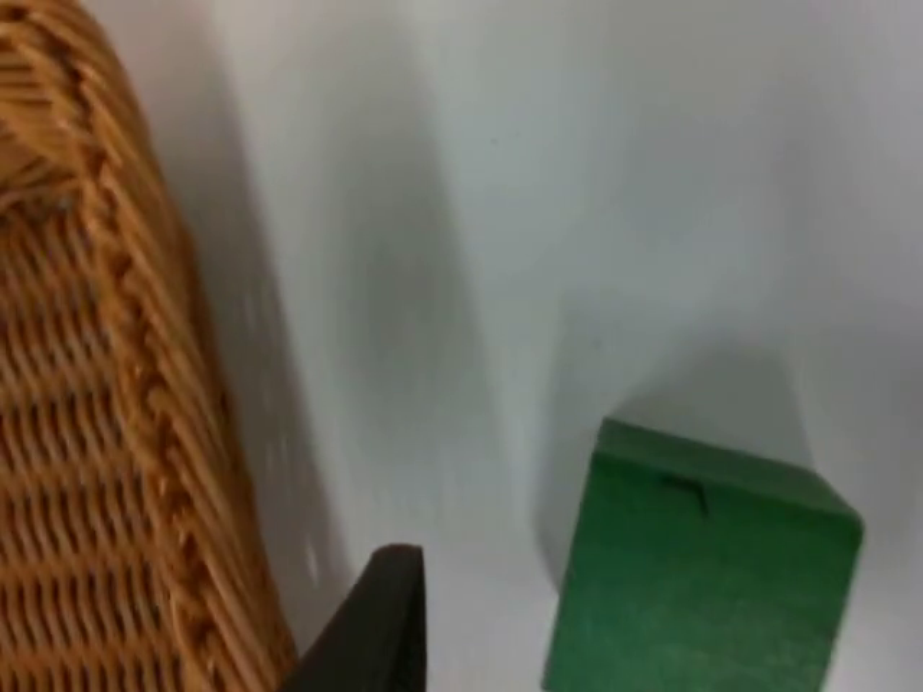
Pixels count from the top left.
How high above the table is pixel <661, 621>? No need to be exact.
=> 50 mm
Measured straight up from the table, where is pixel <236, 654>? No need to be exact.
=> 64 mm
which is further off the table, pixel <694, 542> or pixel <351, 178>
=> pixel <694, 542>
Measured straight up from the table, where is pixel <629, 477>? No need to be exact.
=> 50 mm
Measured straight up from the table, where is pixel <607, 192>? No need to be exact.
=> 0 mm
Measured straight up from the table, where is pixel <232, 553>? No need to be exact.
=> 59 mm
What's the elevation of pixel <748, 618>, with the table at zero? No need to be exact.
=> 50 mm
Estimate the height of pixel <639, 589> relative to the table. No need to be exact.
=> 50 mm
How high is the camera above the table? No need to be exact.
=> 214 mm
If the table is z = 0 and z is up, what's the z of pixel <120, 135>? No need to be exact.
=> 63 mm
